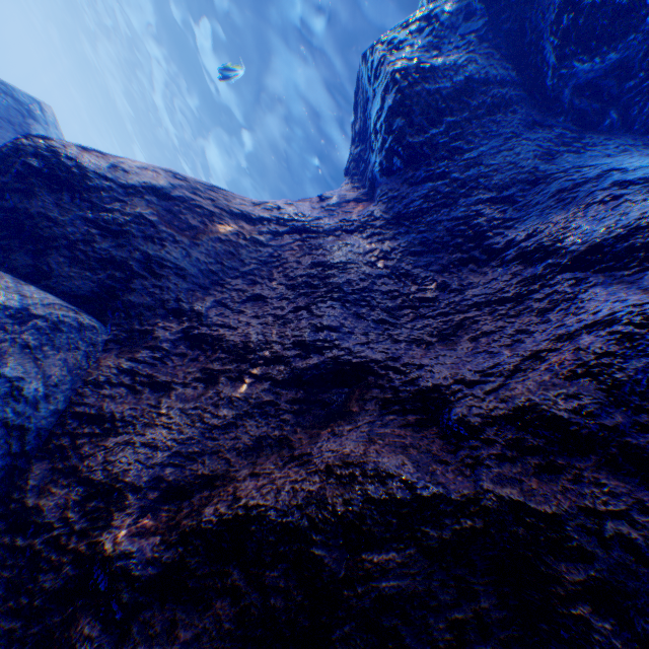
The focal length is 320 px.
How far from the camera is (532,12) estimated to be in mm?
3006

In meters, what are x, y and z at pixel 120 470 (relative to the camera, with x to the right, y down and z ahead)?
(-1.24, 0.88, 1.97)

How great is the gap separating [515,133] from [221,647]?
4.38 meters

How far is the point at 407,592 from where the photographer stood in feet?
4.51

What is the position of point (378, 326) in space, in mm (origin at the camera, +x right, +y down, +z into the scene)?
(449, 13, 2688)

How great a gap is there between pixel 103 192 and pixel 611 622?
4259 mm

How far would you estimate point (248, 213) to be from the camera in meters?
3.71

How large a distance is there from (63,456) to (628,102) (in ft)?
17.6

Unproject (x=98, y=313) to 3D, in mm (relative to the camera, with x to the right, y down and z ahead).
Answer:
(-1938, -91, 2787)

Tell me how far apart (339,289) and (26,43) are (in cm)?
9025

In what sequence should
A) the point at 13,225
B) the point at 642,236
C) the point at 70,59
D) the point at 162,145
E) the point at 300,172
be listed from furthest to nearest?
the point at 70,59 → the point at 162,145 → the point at 300,172 → the point at 13,225 → the point at 642,236

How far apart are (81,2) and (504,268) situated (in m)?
37.7

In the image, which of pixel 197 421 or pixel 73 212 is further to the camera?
pixel 73 212

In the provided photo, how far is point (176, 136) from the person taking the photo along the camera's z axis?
74.7ft

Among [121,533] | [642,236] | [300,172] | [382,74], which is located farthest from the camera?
[300,172]

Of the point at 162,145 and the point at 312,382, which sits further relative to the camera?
the point at 162,145

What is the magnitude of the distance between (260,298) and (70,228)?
1749 millimetres

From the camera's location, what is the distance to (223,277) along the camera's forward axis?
3.19m

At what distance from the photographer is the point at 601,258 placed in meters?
2.03

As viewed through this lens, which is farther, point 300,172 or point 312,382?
point 300,172

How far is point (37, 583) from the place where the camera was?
1.61m

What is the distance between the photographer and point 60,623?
1.52 m

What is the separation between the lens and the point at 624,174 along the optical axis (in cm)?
238
